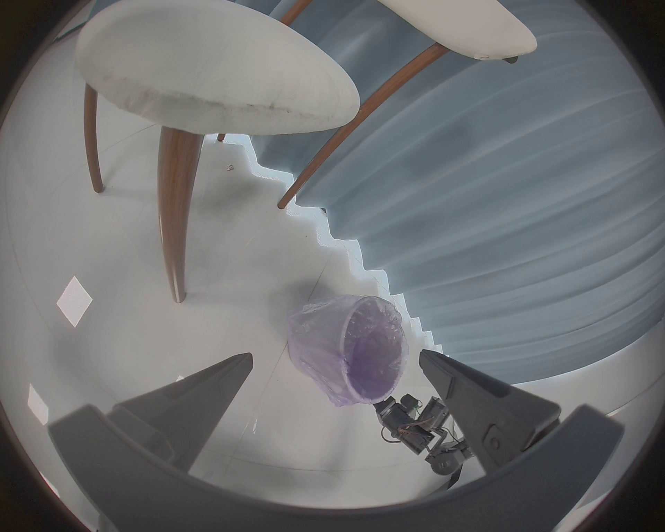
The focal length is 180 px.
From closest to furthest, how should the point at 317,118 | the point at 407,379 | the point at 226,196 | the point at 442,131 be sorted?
the point at 317,118, the point at 442,131, the point at 226,196, the point at 407,379

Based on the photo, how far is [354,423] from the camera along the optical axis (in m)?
0.510

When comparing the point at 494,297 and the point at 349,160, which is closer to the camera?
the point at 349,160

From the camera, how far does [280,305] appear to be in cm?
49.6

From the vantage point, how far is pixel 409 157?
43.7cm

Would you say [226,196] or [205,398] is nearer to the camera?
[205,398]

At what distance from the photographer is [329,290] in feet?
2.074

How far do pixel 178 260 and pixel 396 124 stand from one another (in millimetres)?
522

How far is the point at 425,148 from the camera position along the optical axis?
1.319ft

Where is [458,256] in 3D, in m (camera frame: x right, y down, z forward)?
(0.485, -0.035, 0.596)

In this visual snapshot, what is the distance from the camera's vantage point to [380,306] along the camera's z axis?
38.9 cm

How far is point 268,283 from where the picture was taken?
49.4cm

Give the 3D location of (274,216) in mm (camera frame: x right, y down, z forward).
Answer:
(-190, -163, 578)

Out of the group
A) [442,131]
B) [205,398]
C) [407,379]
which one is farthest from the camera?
[407,379]

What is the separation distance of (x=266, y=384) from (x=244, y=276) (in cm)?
28.7

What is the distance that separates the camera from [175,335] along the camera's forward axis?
293mm

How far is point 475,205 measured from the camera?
44.3cm

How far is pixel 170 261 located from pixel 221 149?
552 millimetres

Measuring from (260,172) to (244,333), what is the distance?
0.545 metres

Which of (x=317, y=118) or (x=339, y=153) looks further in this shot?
(x=339, y=153)

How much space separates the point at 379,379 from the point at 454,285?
554mm

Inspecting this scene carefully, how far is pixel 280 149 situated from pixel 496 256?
2.725 ft

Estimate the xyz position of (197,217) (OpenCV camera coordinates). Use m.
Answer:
(-0.359, -0.130, 0.407)
